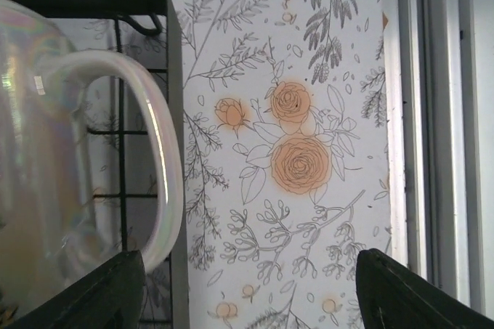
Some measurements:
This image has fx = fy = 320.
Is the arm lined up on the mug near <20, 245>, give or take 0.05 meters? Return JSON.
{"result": false}
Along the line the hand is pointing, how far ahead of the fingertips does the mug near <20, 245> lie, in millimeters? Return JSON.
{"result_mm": 12}
